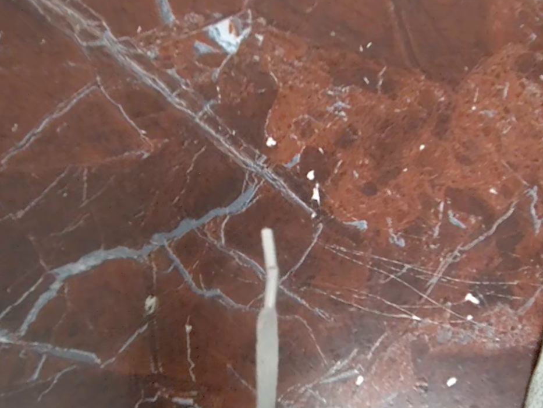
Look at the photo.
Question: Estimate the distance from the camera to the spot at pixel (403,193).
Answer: Roughly 0.127 m.

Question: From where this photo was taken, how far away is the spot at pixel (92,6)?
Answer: About 0.118 m from the camera.

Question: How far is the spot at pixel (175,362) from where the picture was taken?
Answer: Roughly 0.113 m from the viewpoint.

